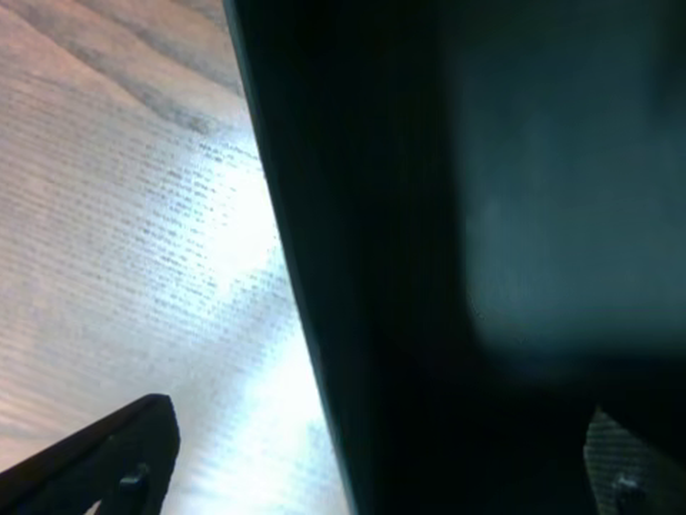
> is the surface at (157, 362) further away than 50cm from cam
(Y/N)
N
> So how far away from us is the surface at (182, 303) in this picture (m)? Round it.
I'd estimate 0.20m.
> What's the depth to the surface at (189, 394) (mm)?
Roughly 221mm from the viewpoint.
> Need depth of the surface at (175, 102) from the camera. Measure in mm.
I'd say 163mm.
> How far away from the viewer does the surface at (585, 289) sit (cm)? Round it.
16cm or so.
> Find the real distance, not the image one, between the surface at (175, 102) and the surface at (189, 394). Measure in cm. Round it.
The distance is about 13cm.
